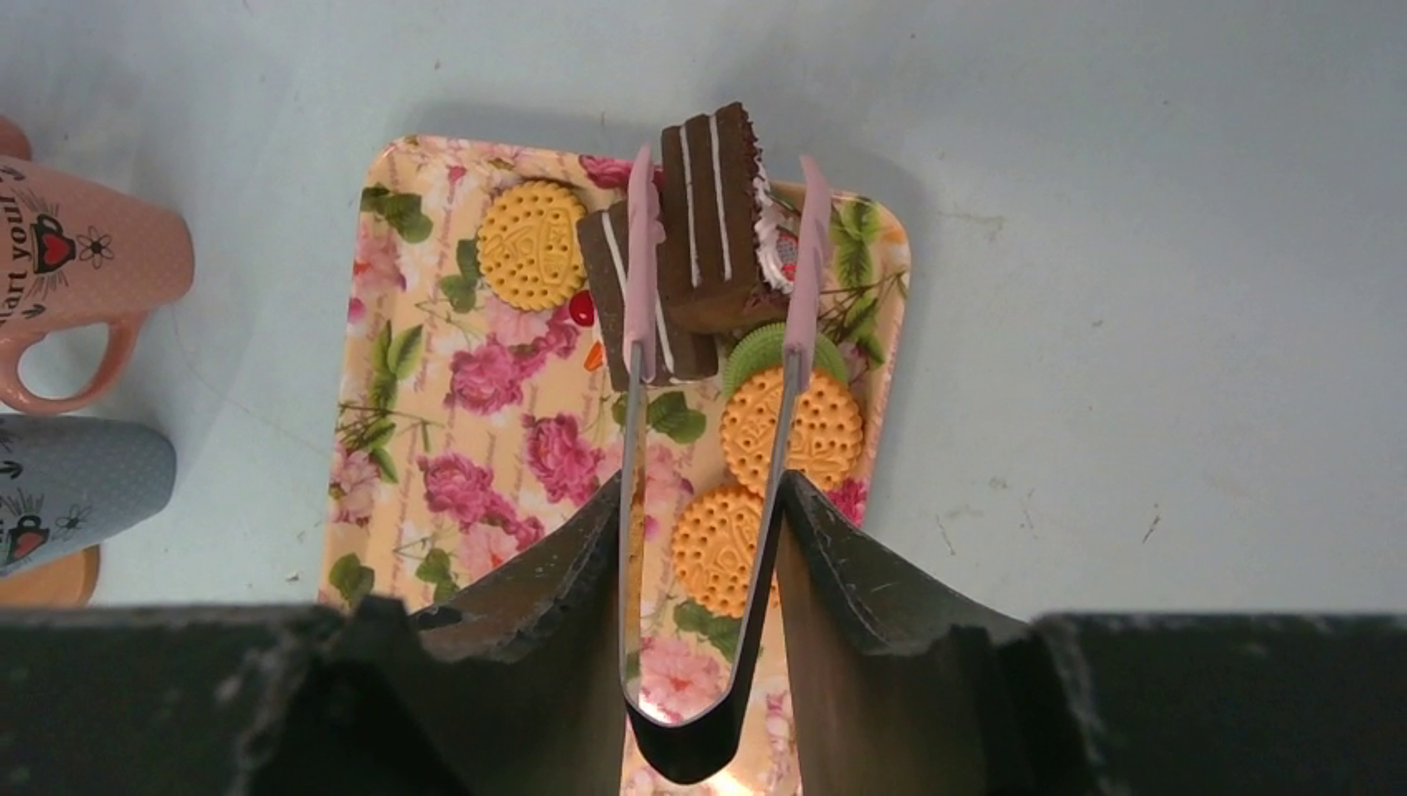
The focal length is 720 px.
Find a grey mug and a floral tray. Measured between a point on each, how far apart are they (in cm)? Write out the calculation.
Grey mug: at (85, 465), depth ≈ 29.2 cm
Floral tray: at (477, 455), depth ≈ 29.2 cm
Offset in the image plane ≈ 16.3 cm
Depth offset = 29.2 - 29.2 = 0.0 cm
Total distance = √(offset in the image plane² + depth offset²) = √(16.3² + 0.0²) = 16.3 cm
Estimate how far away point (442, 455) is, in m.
0.30
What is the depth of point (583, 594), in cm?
8.5
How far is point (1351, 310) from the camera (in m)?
0.22
